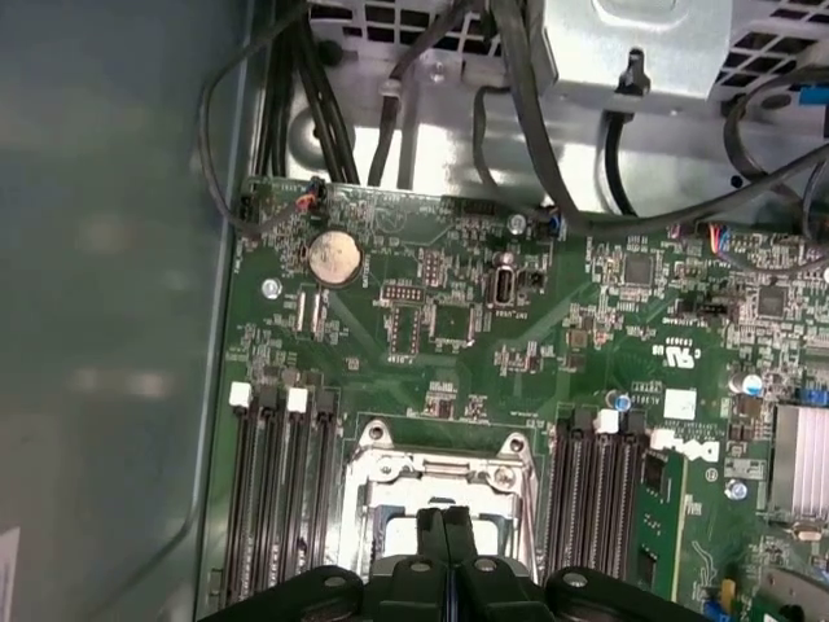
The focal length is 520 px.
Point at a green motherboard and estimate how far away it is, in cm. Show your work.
Location: (450, 327)
Endpoints: (219, 398), (820, 405)
Size in the image = sqrt((820 - 219)^2 + (405 - 398)^2) = 601 px
Physical size ≈ 24.2 cm
Distance from the camera = focal length * physical size / size in the image = 520 * 24.2 / 601 = 20.9 cm
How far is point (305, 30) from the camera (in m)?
0.207
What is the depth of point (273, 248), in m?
0.204
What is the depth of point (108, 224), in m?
0.119
